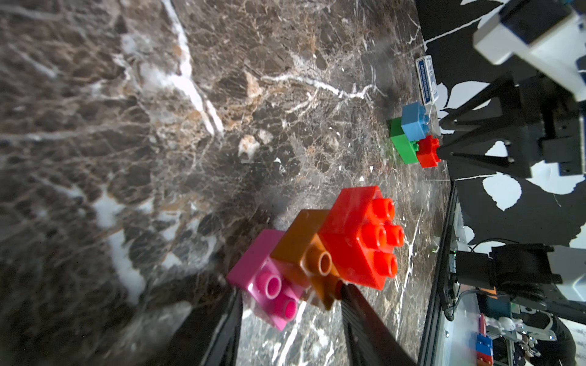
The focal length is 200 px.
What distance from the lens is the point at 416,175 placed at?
0.36 m

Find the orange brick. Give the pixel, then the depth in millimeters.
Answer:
(295, 247), 91 millimeters

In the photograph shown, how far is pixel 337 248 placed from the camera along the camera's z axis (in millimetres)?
91

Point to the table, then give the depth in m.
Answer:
(126,159), 0.079 m

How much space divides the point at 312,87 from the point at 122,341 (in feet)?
0.57

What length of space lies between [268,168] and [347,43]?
174 millimetres

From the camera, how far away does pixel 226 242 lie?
0.340 feet

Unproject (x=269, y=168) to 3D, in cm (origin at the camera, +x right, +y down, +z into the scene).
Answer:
(-1.1, -0.5, 12.8)

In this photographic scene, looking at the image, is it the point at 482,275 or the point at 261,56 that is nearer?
the point at 261,56

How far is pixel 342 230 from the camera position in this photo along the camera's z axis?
0.288 feet

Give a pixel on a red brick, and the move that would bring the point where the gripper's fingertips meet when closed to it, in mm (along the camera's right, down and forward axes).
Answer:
(358, 235), offset (29, -28, -10)

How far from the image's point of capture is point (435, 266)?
38.7 cm

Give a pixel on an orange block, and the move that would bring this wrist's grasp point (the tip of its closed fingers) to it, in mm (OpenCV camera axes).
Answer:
[320,262], offset (13, -18, -11)

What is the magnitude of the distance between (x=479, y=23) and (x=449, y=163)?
34.6 cm

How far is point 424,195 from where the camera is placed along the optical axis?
1.256ft

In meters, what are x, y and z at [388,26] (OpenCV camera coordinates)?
(0.161, -0.226, 0.328)

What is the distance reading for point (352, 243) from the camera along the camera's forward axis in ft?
0.28

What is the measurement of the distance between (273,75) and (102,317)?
5.46 inches

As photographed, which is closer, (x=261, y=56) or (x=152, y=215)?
(x=152, y=215)

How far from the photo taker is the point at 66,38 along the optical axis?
0.230 feet

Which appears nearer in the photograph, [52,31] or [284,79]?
[52,31]
